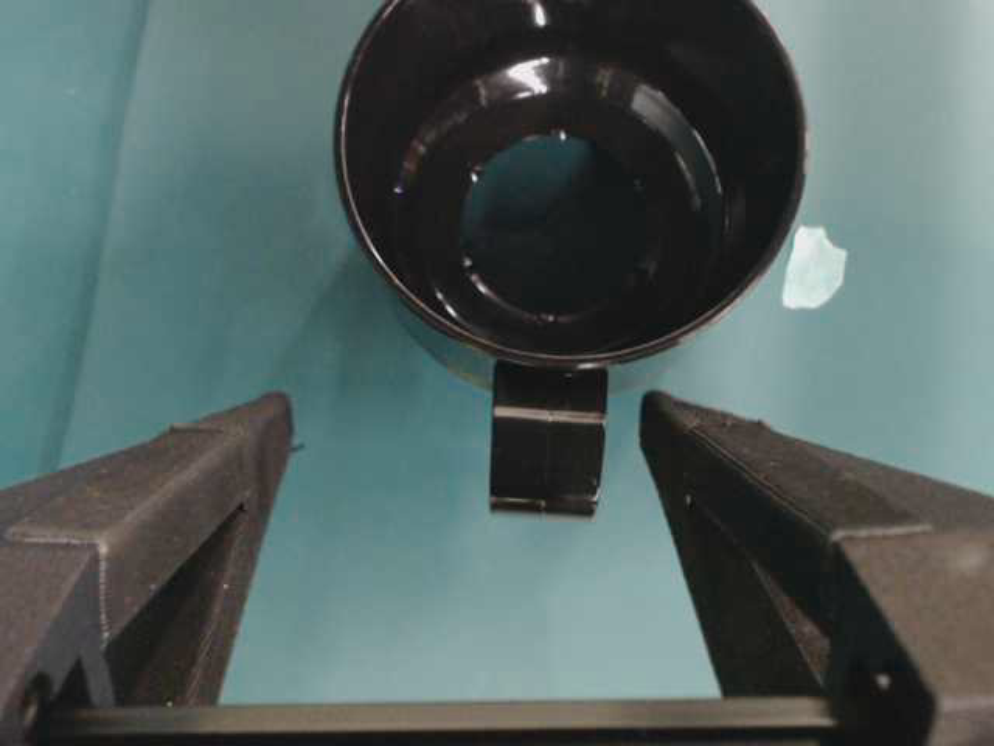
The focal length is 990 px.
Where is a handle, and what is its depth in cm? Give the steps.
Position in the image: (545, 439)
Edge pixels: (541, 511), (552, 369)
Apparent size = √((552 − 541)² + (511 − 369)²) = 142 px
True size ≈ 2.1 cm
Depth = focal length × true size ÷ apparent size = 990 × 2.1 ÷ 142 = 14.6 cm
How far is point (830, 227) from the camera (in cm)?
21.2
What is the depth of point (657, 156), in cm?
19.5
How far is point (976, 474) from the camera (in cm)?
20.3
